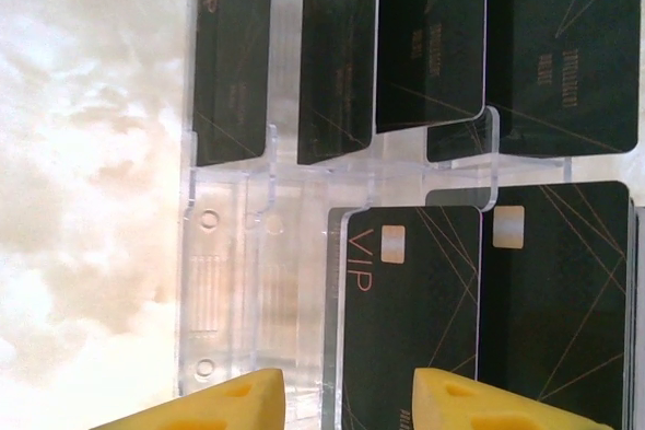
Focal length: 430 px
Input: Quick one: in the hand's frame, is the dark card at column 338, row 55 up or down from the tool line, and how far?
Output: up by 6.2 centimeters
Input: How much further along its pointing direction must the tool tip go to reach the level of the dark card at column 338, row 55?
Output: ~7.7 centimeters
